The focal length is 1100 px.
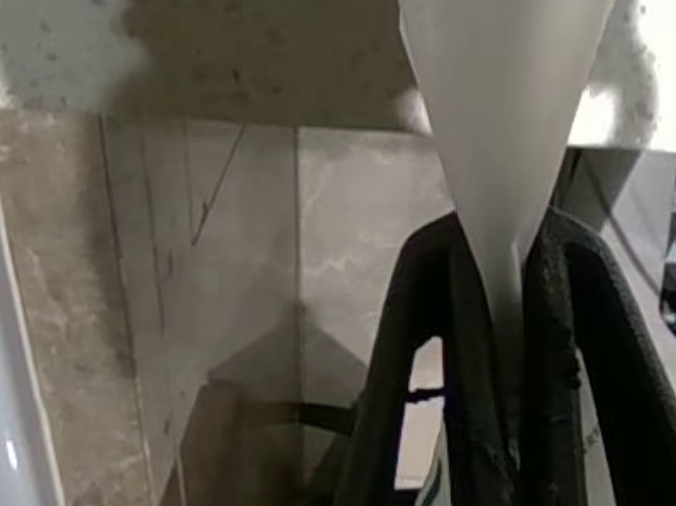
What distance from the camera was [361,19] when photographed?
9.66 inches

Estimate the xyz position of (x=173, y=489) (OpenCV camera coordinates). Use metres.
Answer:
(-0.102, 0.149, 0.696)

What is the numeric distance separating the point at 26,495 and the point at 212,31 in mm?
473

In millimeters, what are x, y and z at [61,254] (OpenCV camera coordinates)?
(-144, 1, 589)

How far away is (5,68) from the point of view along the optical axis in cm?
26.2

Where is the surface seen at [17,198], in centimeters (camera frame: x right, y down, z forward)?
(-16.2, -2.7, 57.4)

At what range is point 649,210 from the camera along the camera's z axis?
3.197 ft

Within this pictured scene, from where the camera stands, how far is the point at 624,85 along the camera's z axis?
0.245 m

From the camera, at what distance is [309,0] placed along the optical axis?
0.801 feet

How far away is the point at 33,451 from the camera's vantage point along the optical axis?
64.4cm

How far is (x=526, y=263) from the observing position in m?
0.119

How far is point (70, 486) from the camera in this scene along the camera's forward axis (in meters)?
0.657

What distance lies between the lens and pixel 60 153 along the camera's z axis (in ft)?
1.841
